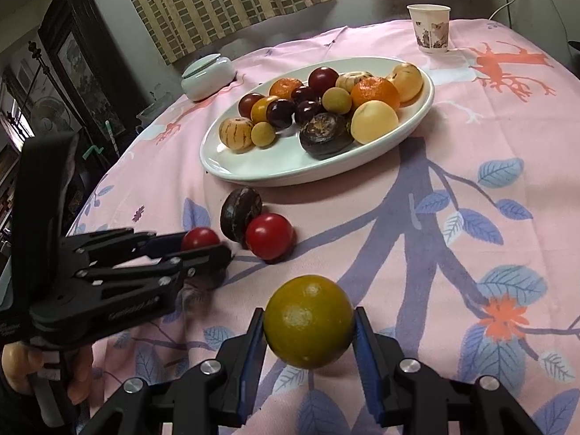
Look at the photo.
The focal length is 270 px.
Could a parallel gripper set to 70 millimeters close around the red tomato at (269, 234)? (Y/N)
Y

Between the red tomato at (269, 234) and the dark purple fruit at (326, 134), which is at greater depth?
the dark purple fruit

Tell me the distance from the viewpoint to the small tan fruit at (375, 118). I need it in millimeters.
roughly 185 millimeters

